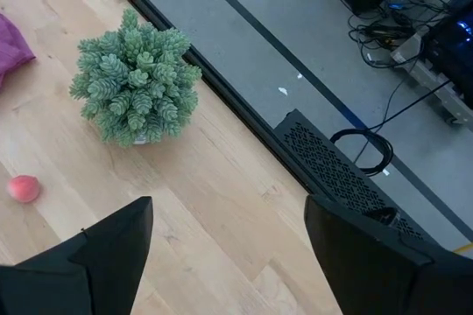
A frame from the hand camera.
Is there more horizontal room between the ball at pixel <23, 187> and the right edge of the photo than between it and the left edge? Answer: yes
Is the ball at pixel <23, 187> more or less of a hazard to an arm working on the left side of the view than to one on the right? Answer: more
